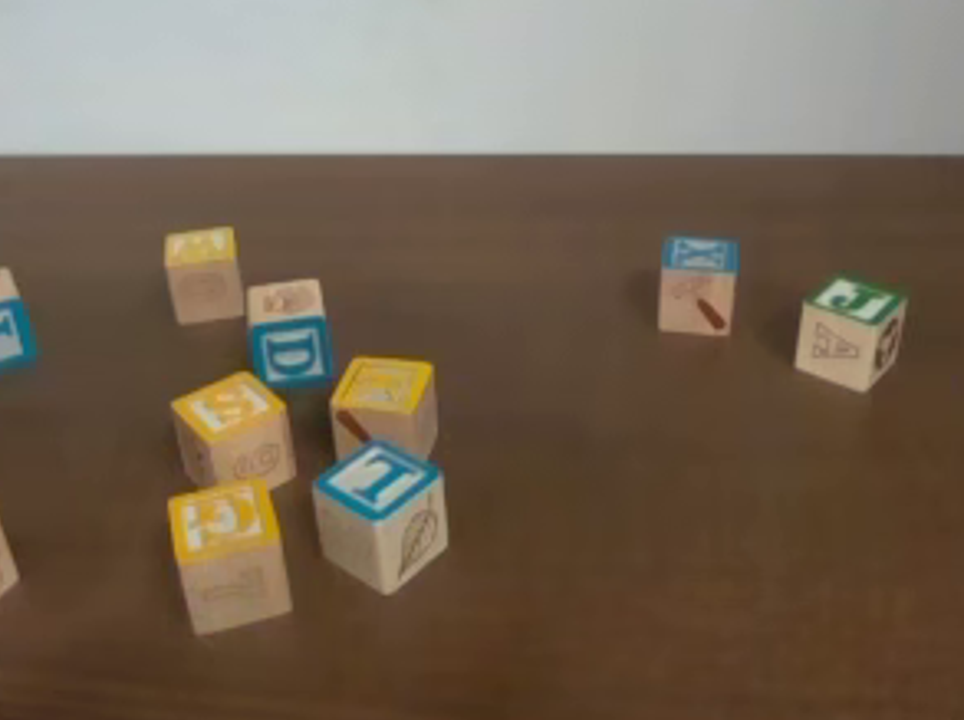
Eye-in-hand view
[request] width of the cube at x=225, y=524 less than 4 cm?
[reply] Yes.
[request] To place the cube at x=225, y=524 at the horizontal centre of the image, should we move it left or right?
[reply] Right.
